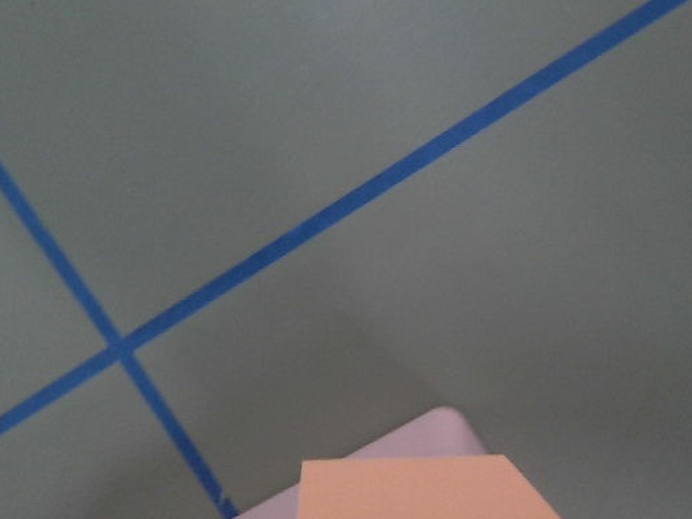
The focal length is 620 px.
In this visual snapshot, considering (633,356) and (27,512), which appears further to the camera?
(27,512)

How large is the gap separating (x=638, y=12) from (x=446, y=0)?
0.094m

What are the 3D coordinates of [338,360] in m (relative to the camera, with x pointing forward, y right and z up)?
(0.342, -0.004, -0.055)

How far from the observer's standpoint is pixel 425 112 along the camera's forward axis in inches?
12.73

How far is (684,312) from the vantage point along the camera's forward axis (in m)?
0.310

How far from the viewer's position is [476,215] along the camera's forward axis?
32.3cm

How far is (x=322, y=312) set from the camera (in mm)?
341

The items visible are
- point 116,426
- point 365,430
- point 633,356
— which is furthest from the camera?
point 116,426

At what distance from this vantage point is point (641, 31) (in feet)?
0.992

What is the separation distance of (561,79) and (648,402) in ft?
0.565

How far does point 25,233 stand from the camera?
36.7 cm

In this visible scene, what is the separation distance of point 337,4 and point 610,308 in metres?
0.211

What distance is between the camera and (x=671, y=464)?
0.317 meters

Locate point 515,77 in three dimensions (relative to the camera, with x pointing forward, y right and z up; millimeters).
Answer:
(314, 86, 92)

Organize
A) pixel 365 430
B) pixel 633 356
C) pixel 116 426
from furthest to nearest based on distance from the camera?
pixel 116 426 → pixel 365 430 → pixel 633 356

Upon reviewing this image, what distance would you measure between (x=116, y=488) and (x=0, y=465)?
7.5cm

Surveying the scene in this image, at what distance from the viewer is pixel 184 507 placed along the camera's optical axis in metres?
0.364

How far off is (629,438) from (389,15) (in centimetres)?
25.3

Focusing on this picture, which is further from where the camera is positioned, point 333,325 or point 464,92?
point 333,325

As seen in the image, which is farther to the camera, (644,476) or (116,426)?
(116,426)

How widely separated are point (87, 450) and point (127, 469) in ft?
0.088

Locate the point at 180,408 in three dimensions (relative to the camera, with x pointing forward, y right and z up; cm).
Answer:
(36.0, -9.5, -8.6)

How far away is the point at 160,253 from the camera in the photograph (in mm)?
354
